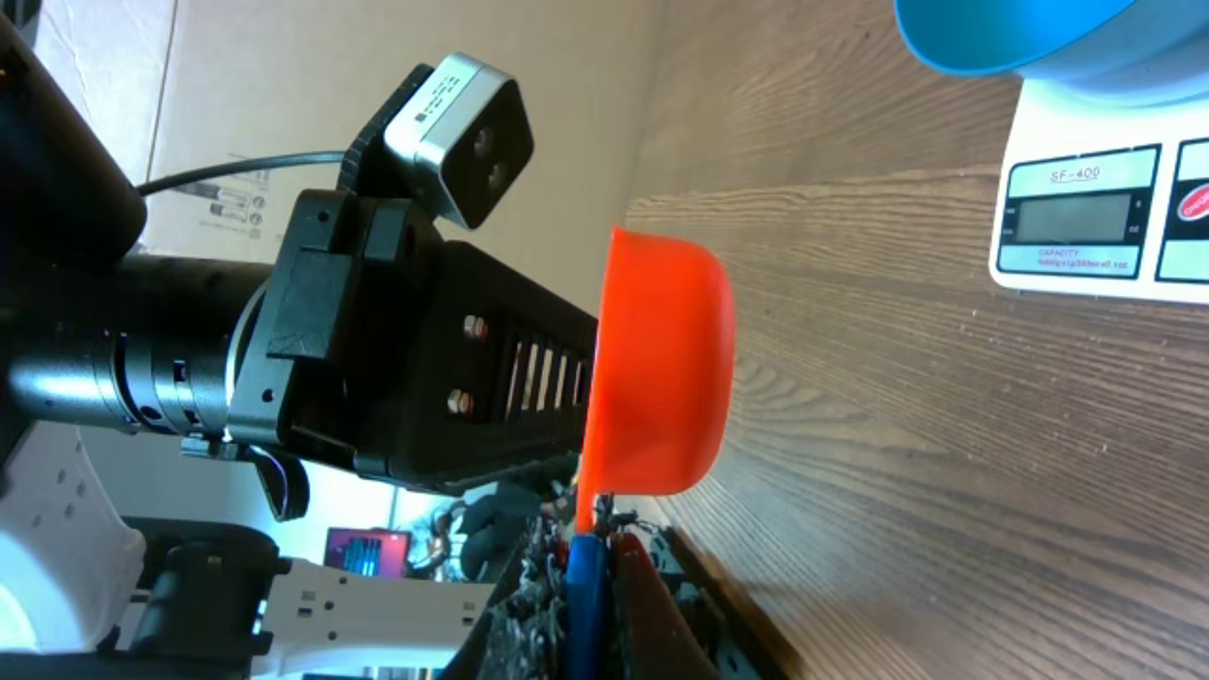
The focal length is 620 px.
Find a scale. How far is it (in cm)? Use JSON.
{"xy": [1102, 210], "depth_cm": 26.9}
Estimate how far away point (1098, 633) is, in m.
0.261
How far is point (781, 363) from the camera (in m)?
0.514
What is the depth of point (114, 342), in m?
0.165
